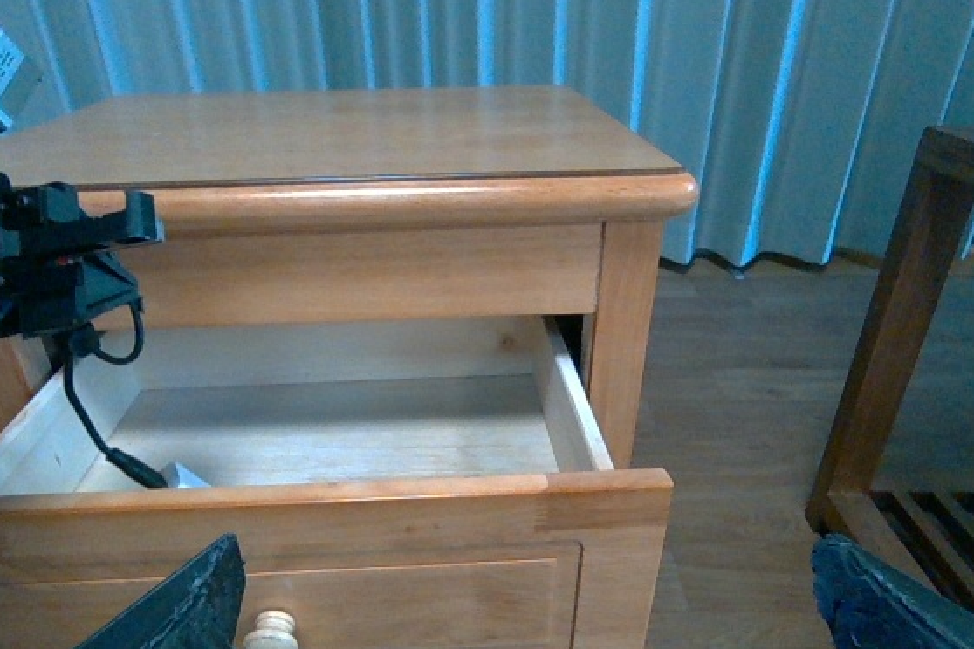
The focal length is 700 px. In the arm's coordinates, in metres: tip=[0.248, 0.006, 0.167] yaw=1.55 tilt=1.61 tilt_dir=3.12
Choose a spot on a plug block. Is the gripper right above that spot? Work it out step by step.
Plug block: pixel (185, 475)
Spot straight below the gripper: below the image
Offset right in the image ≈ -0.187 m
Offset up in the image ≈ 0.284 m
Image right, in the arm's axes = (cos(yaw), sin(yaw)) = (cos(1.55), sin(1.55)) = (0.021, 1.000)
Image up, in the arm's axes = (-sin(yaw), cos(yaw)) = (-1.000, 0.021)
Move = offset right × image right + offset up × image up = -0.187 × (0.021, 1.000) + 0.284 × (-1.000, 0.021) = (-0.288, -0.181) m
New position = tip + move = (0.248, 0.006) + (-0.288, -0.181) = (-0.040, -0.175) m
Distance to move = √((-0.288)² + (-0.181)²) = 0.340 m
Lined up (within 0.02 m)? 0.340 ≥ 0.02, so no
